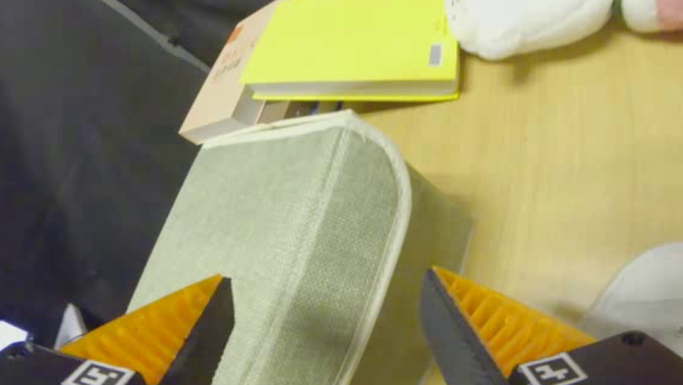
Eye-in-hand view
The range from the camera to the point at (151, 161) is 90 cm.
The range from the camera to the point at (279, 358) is 16 cm.
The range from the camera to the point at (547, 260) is 23 cm.
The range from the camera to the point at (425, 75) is 34 cm.
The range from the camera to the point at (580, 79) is 27 cm.
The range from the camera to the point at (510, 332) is 10 cm.
